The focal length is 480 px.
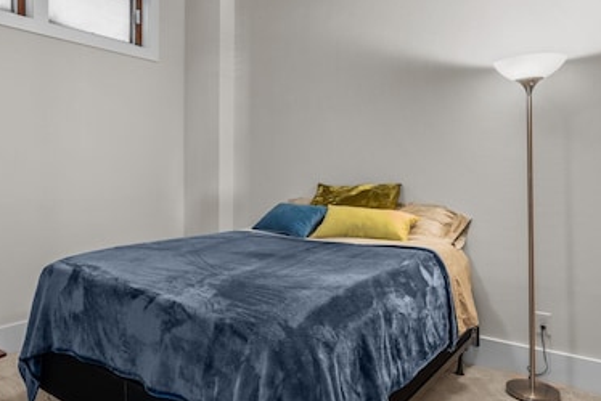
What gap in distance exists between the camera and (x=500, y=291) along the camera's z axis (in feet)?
9.52

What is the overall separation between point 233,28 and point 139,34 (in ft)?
2.58

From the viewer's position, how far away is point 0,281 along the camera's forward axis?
2.94 meters

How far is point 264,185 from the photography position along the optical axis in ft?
12.7

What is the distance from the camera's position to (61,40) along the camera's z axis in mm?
3164

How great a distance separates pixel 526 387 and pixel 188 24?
3595mm

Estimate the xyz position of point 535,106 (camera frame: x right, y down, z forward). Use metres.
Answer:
(1.29, -0.52, 2.73)

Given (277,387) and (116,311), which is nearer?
(277,387)

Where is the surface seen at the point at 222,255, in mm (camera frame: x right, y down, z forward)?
(-374, 260, 2269)

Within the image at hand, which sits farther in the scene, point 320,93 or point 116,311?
point 320,93

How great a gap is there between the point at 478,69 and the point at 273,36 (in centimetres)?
163

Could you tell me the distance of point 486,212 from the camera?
115 inches

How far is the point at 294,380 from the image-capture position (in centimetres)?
134

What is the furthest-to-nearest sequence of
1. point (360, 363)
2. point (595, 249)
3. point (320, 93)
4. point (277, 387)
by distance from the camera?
1. point (320, 93)
2. point (595, 249)
3. point (360, 363)
4. point (277, 387)

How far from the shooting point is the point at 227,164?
400cm

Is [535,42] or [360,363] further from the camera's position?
[535,42]

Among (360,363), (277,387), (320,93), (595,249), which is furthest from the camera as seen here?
(320,93)

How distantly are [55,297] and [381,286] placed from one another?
4.49 ft

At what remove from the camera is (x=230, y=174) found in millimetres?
4031

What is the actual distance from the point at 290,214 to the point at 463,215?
3.47ft

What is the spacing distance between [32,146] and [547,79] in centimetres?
313

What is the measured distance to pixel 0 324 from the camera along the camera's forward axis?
2954mm

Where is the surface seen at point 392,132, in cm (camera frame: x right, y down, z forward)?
(61, -46, 325)
